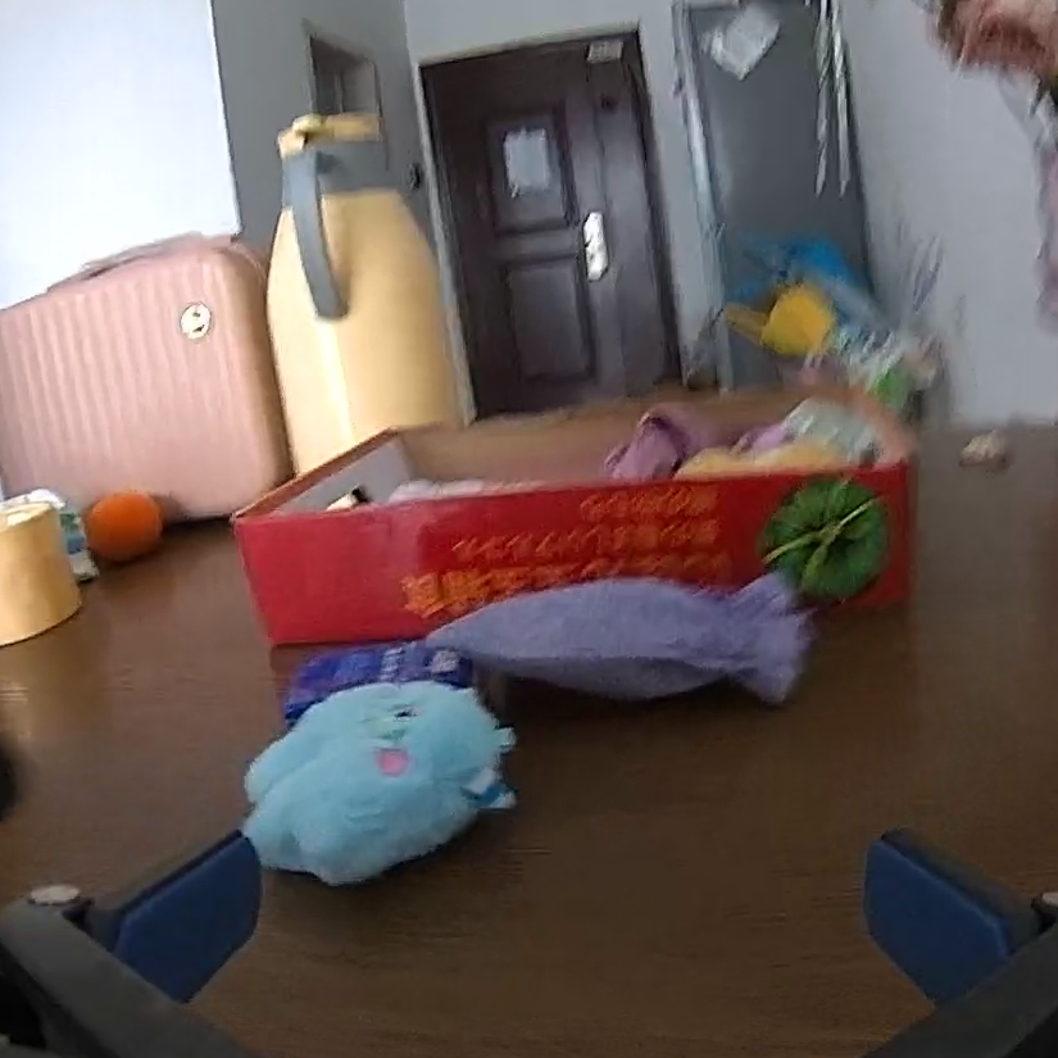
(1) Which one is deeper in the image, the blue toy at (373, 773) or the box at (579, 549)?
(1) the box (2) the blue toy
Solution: (1) the box
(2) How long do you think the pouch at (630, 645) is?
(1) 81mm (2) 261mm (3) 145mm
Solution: (3) 145mm
